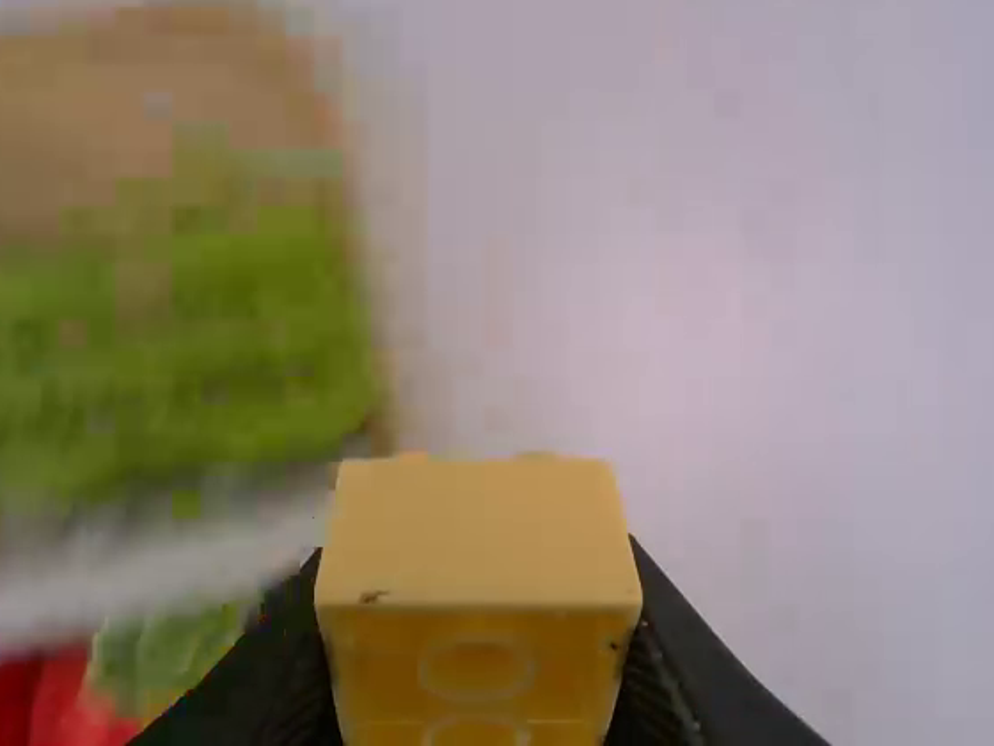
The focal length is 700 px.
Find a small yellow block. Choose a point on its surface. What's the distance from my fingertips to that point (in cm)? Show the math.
Where the fingertips would meet: at (474, 578), depth ~ 9.5 cm
Small yellow block: at (478, 594), depth ~ 6.5 cm
Forward = object depth - fingertip depth = 6.5 - 9.5 = -3.0 cm
Right of the fingertips ~ 0.0 cm
Down from the fingertips ~ -0.9 cm
Distance = sqrt(forward**2 + right**2 + down**2) = sqrt((-3.0)**2 + 0.0**2 + (-0.9)**2) = 3.1 cm
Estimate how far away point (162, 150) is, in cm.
16.8
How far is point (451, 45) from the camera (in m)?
0.170
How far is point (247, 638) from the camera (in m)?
0.066
